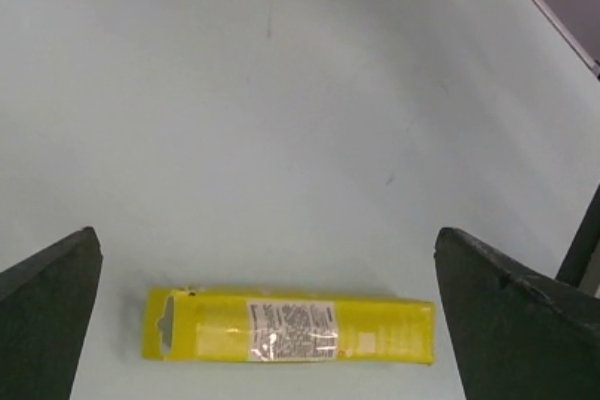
* **fingers to the yellow carton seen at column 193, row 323 forward along the gripper's axis:** 49 mm
* **sideways alignment to the yellow carton:** 38 mm left
